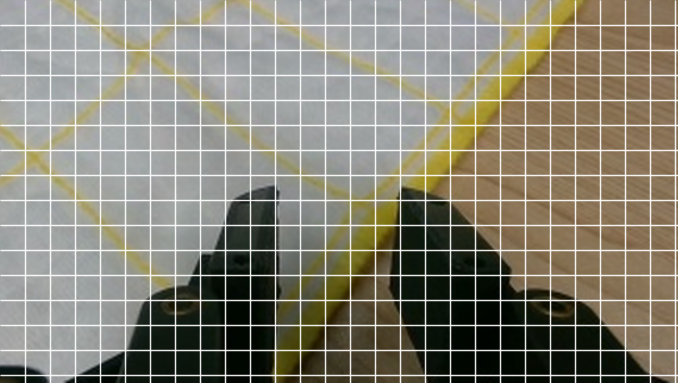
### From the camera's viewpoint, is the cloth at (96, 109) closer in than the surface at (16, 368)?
nope

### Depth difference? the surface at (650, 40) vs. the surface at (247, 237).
0.103 m

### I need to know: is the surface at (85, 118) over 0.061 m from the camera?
yep

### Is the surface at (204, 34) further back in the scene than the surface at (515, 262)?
yep

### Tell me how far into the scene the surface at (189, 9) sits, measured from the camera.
0.169 m

